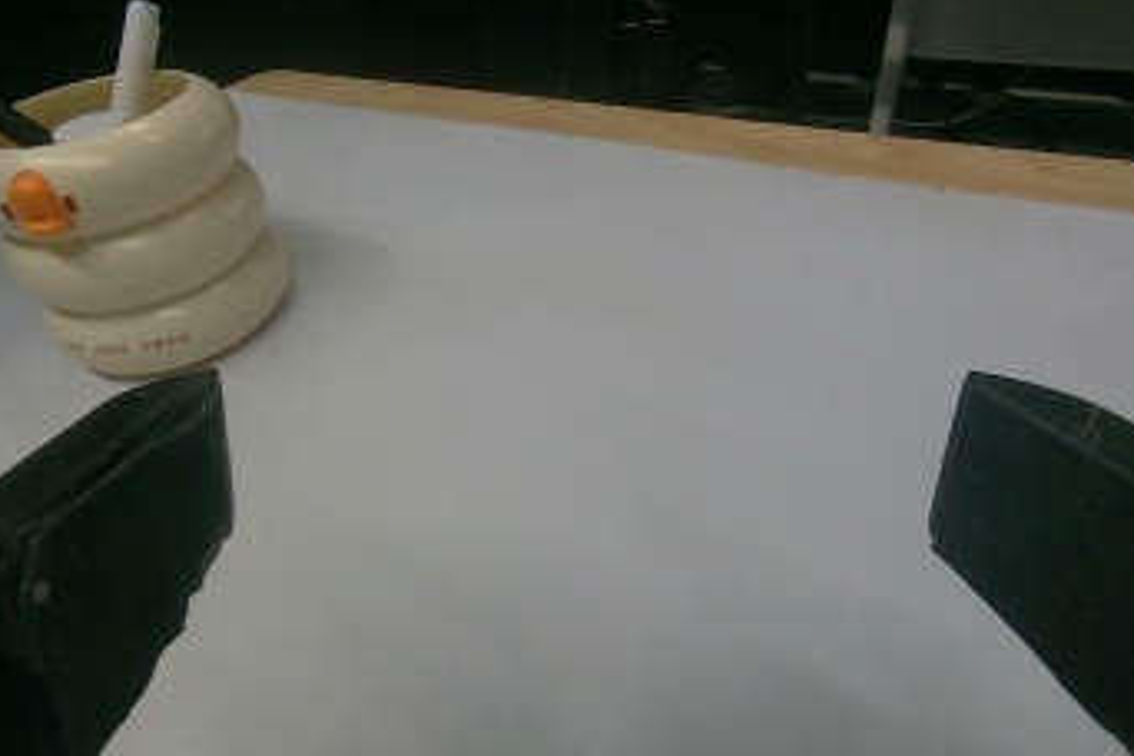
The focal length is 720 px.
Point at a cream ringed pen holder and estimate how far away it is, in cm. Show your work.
Position in the image: (124, 207)
Edge pixels: (10, 273), (260, 183)
Span in the image = √((260 − 10)² + (273 − 183)²) = 266 px
Physical span ≈ 9.8 cm
Depth = focal length × physical span / span in the image = 720 × 9.8 / 266 = 26.5 cm
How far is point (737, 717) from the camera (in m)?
0.169
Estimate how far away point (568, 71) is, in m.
1.505
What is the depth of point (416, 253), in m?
0.350
